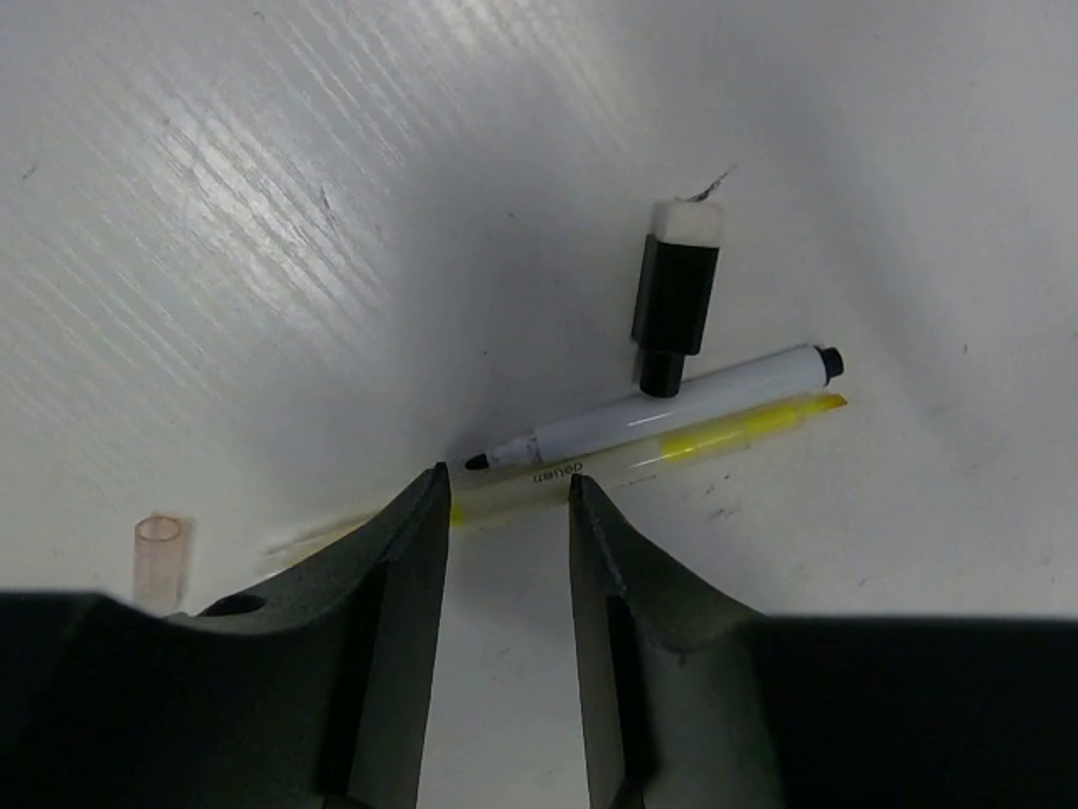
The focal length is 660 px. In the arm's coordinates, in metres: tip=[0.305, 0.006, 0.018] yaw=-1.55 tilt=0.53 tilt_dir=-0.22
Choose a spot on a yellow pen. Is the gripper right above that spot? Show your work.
Yellow pen: at (489, 496)
Spot straight below the gripper: (507, 469)
Offset right in the image ≈ -0.004 m
Offset up in the image ≈ -0.007 m
Image right, in the arm's axes = (cos(yaw), sin(yaw)) = (cos(-1.55), sin(-1.55)) = (0.021, -1.000)
Image up, in the arm's axes = (-sin(yaw), cos(yaw)) = (1.000, 0.021)
Move = offset right * image right + offset up * image up = -0.004 * (0.021, -1.000) + (-0.007) * (1.000, 0.021) = (-0.007, 0.004) m
Goal = tip + move = (0.305, 0.006) + (-0.007, 0.004) = (0.298, 0.010) m
Length of the move = sqrt((-0.007)^2 + 0.004^2) = 0.008 m
Lined up (within 0.02 m)? 0.008 < 0.02, so yes
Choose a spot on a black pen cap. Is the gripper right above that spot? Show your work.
Black pen cap: at (686, 235)
Spot straight below the gripper: (507, 469)
Offset right in the image ≈ 0.037 m
Offset up in the image ≈ 0.055 m
Image right, in the arm's axes = (cos(yaw), sin(yaw)) = (cos(-1.55), sin(-1.55)) = (0.021, -1.000)
Image up, in the arm's axes = (-sin(yaw), cos(yaw)) = (1.000, 0.021)
Move = offset right * image right + offset up * image up = 0.037 * (0.021, -1.000) + 0.055 * (1.000, 0.021) = (0.056, -0.036) m
Goal = tip + move = (0.305, 0.006) + (0.056, -0.036) = (0.361, -0.030) m
Length of the move = sqrt(0.056^2 + (-0.036)^2) = 0.067 m
Lined up (within 0.02 m)? 0.067 >= 0.02, so no
